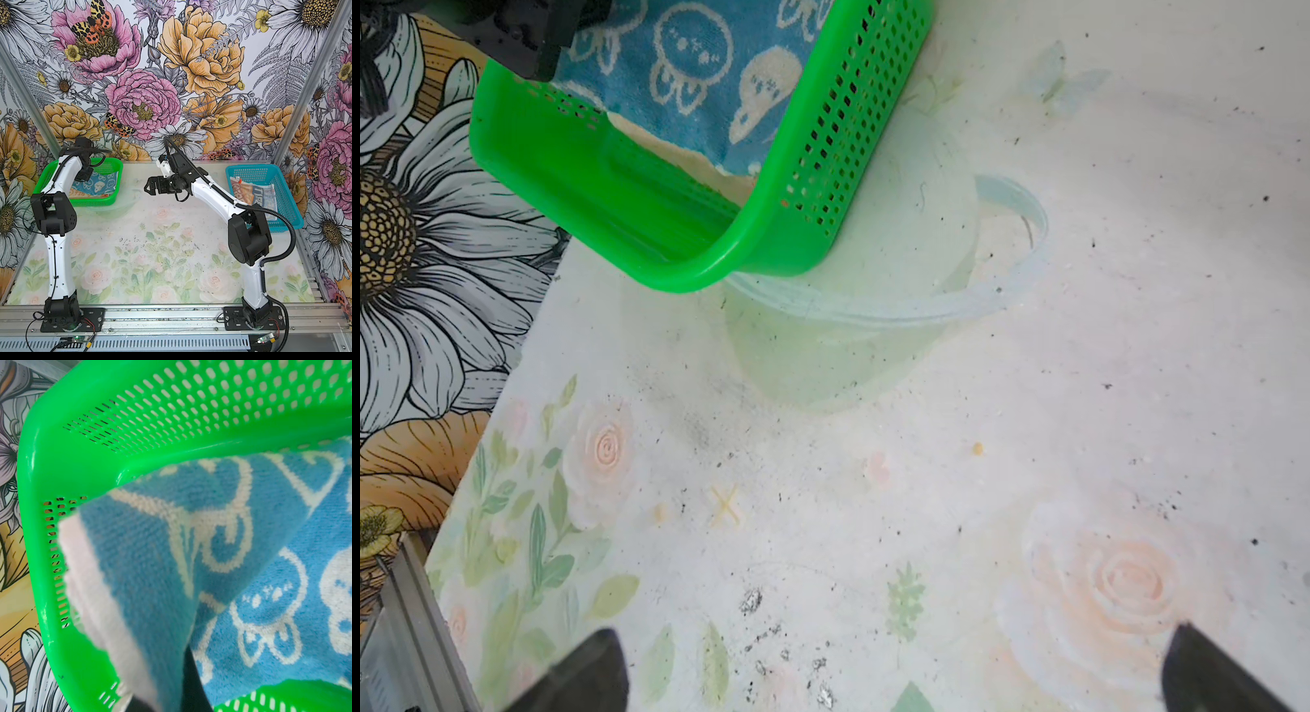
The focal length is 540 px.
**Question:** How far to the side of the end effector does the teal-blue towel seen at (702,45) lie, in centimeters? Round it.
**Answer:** left 11

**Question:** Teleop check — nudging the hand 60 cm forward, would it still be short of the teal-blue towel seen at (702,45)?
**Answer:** no

